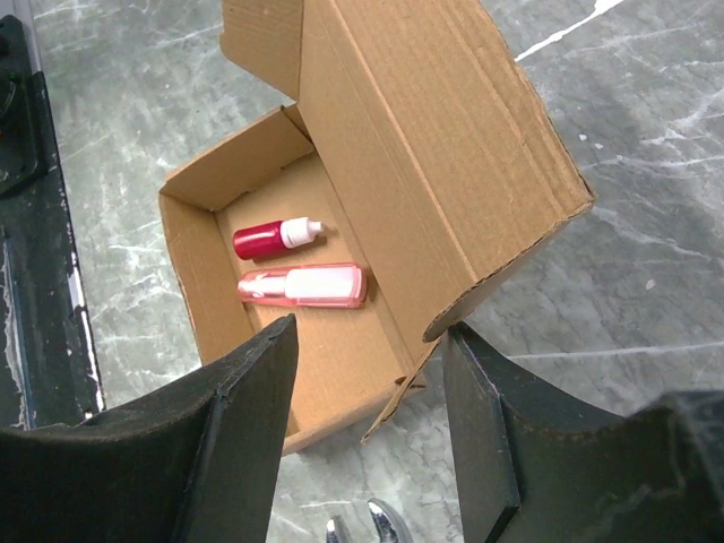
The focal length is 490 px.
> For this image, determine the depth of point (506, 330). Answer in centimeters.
26.8 cm or so.
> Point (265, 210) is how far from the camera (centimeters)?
Maybe 34.1 cm.
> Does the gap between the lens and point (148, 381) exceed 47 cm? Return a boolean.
false
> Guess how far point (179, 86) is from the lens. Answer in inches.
16.0 in, roughly.
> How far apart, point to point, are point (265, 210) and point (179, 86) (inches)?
About 6.0 in apart.
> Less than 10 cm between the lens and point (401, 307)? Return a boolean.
false
